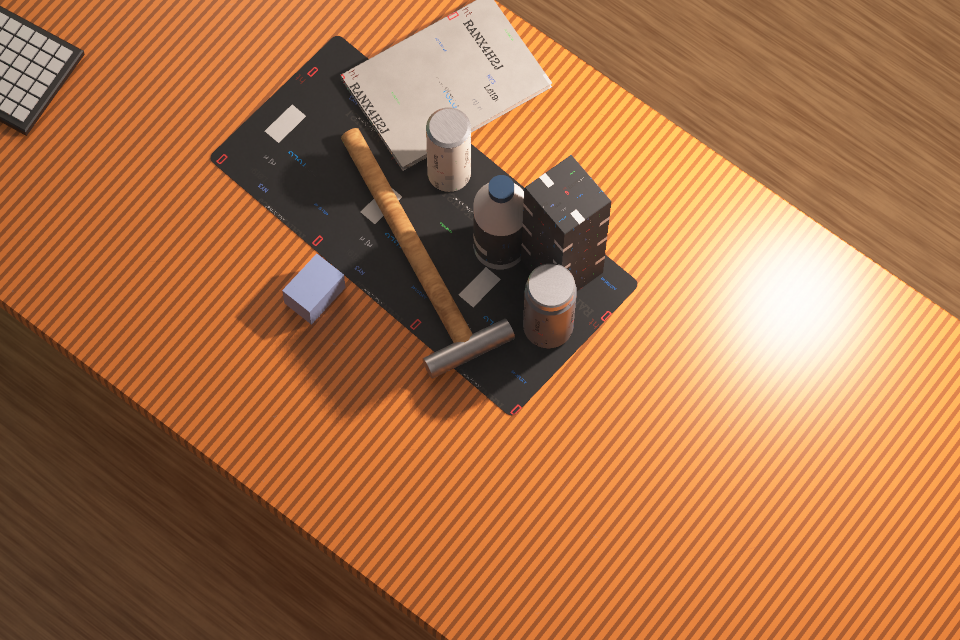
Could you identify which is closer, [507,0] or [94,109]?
[94,109]

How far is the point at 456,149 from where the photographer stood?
3218mm

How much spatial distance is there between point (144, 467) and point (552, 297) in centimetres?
95.5

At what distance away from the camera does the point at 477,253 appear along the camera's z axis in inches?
129.41

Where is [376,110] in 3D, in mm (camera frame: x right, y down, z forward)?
(-127, -257, 3359)

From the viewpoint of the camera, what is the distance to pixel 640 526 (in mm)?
3178

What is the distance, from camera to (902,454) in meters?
3.211

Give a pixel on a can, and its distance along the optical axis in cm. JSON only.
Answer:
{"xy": [448, 149], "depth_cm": 321.4}

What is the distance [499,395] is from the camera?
10.614ft

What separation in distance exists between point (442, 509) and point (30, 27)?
0.808 m

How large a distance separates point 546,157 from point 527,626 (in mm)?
592

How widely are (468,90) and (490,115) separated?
4.4 centimetres

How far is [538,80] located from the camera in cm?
337.4

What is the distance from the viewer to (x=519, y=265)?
3296mm

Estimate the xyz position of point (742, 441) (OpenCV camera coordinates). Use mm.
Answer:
(309, 143, 3216)

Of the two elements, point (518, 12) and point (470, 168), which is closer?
point (470, 168)

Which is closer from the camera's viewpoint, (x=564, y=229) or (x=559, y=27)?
(x=564, y=229)

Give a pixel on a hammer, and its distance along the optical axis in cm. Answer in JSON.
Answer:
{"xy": [425, 270], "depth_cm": 326.6}

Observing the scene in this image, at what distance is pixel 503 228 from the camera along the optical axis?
318.2 cm
